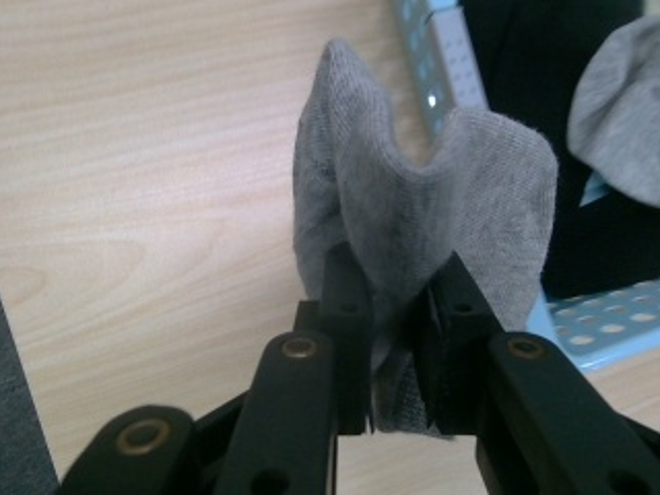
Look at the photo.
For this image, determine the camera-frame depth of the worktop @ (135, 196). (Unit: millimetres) Approximately 228 millimeters
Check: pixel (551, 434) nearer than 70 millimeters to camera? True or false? True
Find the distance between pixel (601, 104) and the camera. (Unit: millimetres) Approximately 229 millimeters
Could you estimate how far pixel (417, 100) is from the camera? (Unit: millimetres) Approximately 241 millimeters
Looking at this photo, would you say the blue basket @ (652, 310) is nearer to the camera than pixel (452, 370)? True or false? False
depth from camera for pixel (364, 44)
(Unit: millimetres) Approximately 237 millimeters
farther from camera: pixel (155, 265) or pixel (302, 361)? Pixel (155, 265)
